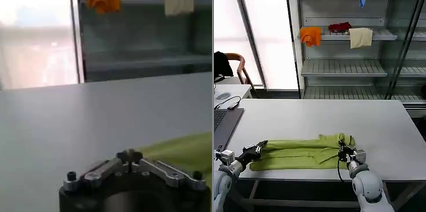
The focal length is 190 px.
When the point at 66,34 and the point at 16,157 are compared by camera distance, the farther is the point at 66,34.
The camera sees the point at 169,78 at a depth of 0.63 metres.
Between the point at 107,42 and the point at 36,75, the lens is nearest to the point at 107,42.
The point at 22,58 lies at roughly 1.61 metres from the camera.
The camera is separated from the point at 196,33 by 1.50 metres.
distance from the point at 107,42 to the point at 169,78 is roughly 0.94 metres
